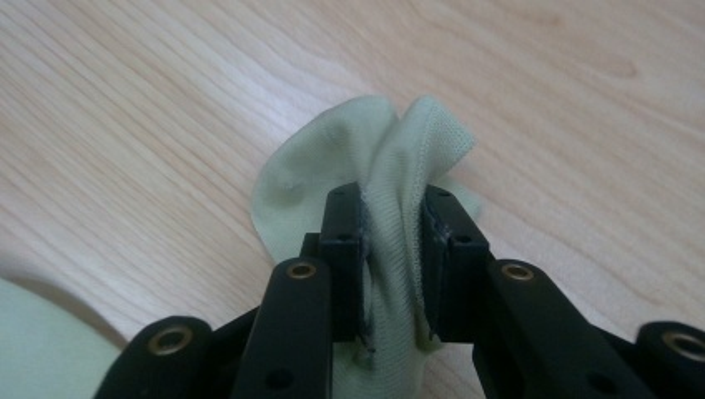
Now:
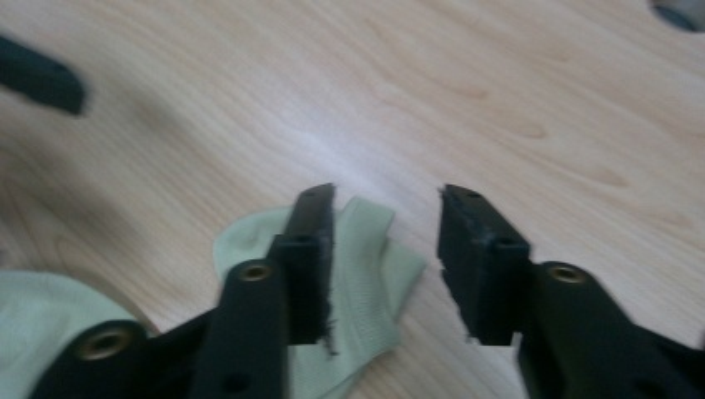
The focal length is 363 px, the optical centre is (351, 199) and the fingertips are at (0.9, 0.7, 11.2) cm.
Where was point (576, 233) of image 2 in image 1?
[687, 197]
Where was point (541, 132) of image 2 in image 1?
[631, 69]
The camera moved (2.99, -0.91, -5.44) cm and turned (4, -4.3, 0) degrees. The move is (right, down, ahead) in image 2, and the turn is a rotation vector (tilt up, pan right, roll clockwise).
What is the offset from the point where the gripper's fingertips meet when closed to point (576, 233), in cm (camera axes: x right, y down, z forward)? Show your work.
Match in image 1: (687, 197)
Lens distortion: small
With the camera's turn undone = (687, 197) rotated by (-4, 4.3, 0) degrees = (742, 223)
Disparity in x = 742 − 576 = 166 px
Pixels from centre = 742 − 351 = 391 px
Depth = (focal length × move right − pixels from centre × move ahead) ÷ disparity = (363 × 2.99 − 391 × (-5.44)) ÷ 166 = (1085.37 − (-2127.04)) ÷ 166 = 3212.41 ÷ 166 = 19.4 cm
Right of the camera = (x − centre x) × depth ÷ focal length = (576 − 351) × 19.4 ÷ 363 = 12.0 cm
Down from the camera = (y − centre y) × depth ÷ focal length = (233 − 199) × 19.4 ÷ 363 = 1.8 cm
Offset = (right, down, depth) − fingertips = (12.0, 1.8, 19.4) − (0.9, 0.7, 11.2) = (11.1, 1.1, 8.2) cm
Between the fingers? no
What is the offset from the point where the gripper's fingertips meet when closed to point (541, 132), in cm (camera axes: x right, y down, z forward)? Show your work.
Match in image 1: (631, 69)
Lens distortion: small
With the camera's turn undone = (631, 69) rotated by (-4, 4.3, 0) degrees = (670, 90)
Disparity in x = 670 − 541 = 129 px
Pixels from centre = 670 − 351 = 319 px
Depth = (focal length × move right − pixels from centre × move ahead) ÷ disparity = (363 × 2.99 − 319 × (-5.44)) ÷ 129 = (1085.37 − (-1735.36)) ÷ 129 = 2820.73 ÷ 129 = 21.9 cm
Right of the camera = (x − centre x) × depth ÷ focal length = (541 − 351) × 21.9 ÷ 363 = 11.5 cm
Down from the camera = (y − centre y) × depth ÷ focal length = (132 − 199) × 21.9 ÷ 363 = -4.0 cm
Offset = (right, down, depth) − fingertips = (11.5, -4.0, 21.9) − (0.9, 0.7, 11.2) = (10.6, -4.7, 10.7) cm
Between the fingers? no
